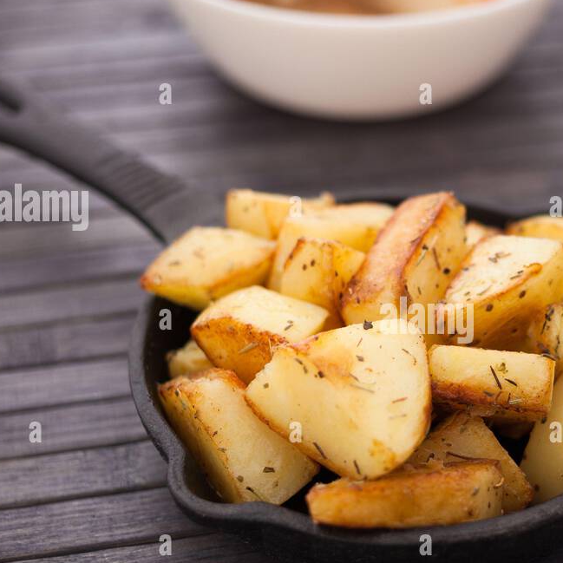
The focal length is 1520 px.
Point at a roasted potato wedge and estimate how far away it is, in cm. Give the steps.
Pixel: (411, 497)
Edges: (310, 508), (504, 488)
Span in the image = √((504 − 310)² + (508 − 488)²) = 195 px
Physical span ≈ 5.6 cm
Depth = focal length × physical span ÷ span in the image = 1520 × 5.6 ÷ 195 = 43.7 cm
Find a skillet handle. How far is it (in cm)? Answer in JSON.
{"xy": [66, 148], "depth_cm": 61.1}
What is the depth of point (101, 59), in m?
0.774
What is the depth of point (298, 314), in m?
0.487
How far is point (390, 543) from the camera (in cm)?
43.7
